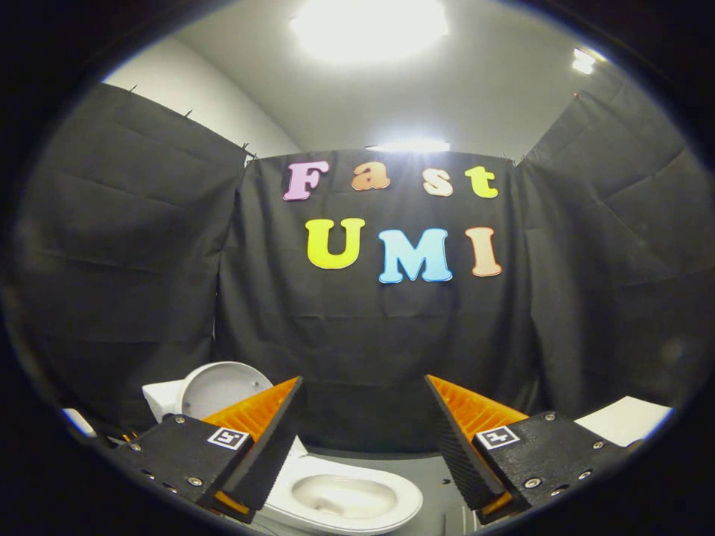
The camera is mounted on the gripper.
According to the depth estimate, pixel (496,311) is 108 cm from the camera.
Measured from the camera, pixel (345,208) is 139 cm away.
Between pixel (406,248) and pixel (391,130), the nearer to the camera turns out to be pixel (406,248).
